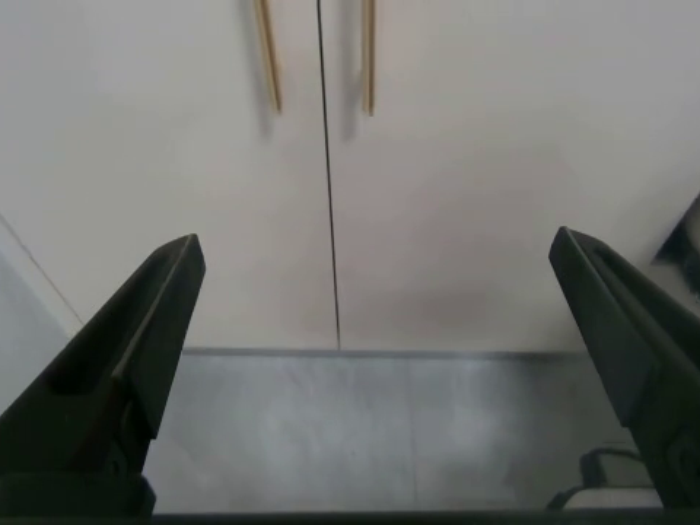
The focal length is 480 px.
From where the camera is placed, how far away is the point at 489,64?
0.369 m

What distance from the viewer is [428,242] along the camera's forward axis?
51.3cm

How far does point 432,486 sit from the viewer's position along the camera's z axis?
27.84 inches

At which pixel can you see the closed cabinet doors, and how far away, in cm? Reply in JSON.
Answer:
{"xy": [492, 204], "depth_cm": 47.2}

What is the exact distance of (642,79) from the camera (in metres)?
0.377

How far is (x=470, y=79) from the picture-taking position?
14.86 inches

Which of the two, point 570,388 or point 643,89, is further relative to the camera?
point 570,388

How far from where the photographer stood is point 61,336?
71.9cm

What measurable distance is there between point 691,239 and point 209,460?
2.360 ft

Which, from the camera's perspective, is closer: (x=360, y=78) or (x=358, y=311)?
(x=360, y=78)

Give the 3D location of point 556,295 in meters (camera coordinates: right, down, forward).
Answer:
(0.253, 0.040, 0.587)

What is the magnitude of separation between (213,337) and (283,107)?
0.427m

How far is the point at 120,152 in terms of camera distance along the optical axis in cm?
45.7

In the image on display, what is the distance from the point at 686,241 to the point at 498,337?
0.250 m

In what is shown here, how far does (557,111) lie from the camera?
1.304ft

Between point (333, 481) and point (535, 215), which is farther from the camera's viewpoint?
point (333, 481)

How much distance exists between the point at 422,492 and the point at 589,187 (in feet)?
1.628

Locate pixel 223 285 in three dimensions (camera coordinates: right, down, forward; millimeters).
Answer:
(-162, 29, 612)
